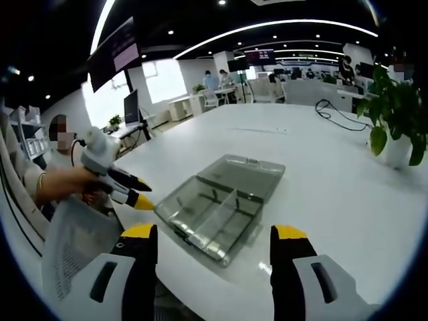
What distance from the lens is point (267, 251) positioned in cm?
17.0

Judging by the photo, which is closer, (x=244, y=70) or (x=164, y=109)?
(x=244, y=70)

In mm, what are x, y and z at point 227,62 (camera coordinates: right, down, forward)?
(361, -2756, 3129)

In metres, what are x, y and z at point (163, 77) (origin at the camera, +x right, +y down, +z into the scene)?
(-1.900, -3.203, 4.337)

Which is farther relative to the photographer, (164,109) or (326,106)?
(164,109)

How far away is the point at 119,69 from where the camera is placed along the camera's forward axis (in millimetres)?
605

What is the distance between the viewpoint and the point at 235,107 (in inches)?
42.29

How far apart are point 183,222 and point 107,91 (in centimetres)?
496.1

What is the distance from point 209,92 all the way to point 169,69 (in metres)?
2.622

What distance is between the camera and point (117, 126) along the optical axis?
8.133ft

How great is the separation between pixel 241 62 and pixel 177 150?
3608 millimetres

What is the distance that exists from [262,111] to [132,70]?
5.091 meters

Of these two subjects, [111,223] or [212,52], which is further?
[212,52]

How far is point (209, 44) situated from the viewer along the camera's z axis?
3.938 m

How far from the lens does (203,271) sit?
0.541 ft

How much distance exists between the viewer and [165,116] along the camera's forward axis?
4733 millimetres

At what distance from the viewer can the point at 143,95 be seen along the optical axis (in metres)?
4.045

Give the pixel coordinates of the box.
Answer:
(208, 213)
